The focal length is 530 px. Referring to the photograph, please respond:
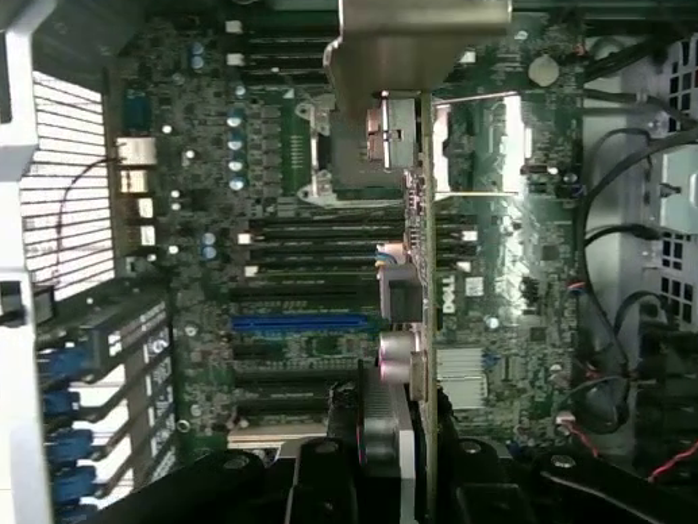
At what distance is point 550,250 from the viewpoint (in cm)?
36.4

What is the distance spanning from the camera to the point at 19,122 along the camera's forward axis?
223 mm

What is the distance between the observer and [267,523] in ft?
0.320

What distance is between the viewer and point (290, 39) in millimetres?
343

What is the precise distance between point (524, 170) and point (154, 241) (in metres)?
0.248

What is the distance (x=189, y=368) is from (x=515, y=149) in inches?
10.36

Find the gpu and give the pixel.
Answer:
(424, 268)

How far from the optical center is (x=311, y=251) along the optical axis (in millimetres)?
364

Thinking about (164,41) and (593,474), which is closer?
(593,474)

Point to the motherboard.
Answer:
(193, 158)

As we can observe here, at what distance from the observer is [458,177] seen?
356 mm

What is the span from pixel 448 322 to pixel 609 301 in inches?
4.72

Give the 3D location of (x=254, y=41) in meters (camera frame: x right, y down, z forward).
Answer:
(-0.061, -0.143, 0.341)

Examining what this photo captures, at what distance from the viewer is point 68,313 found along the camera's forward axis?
0.275 metres

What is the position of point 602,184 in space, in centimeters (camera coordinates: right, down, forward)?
(15.7, -4.8, 32.1)

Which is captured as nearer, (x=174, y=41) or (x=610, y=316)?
(x=174, y=41)

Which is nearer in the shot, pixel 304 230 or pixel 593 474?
pixel 593 474

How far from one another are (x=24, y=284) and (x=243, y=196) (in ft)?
0.534

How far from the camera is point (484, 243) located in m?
0.364
